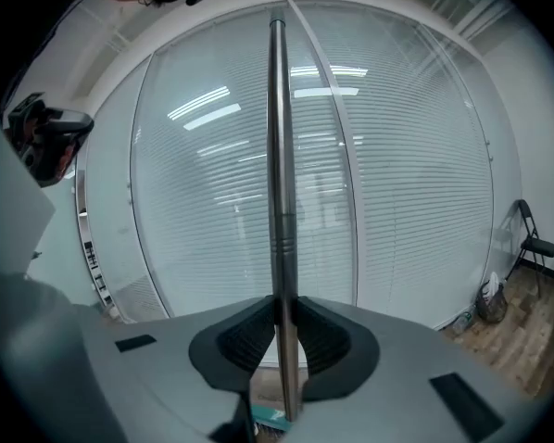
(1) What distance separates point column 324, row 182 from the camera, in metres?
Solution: It's 0.442 metres away.
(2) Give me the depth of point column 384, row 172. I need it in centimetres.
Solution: Looks like 39.8 centimetres.
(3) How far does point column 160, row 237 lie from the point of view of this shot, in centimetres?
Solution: Depth: 57.9 centimetres.
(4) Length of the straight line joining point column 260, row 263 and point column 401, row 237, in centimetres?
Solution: That's roughly 55.1 centimetres.
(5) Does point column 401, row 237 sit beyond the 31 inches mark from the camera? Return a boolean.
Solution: false
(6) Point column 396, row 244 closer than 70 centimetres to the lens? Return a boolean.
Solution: true
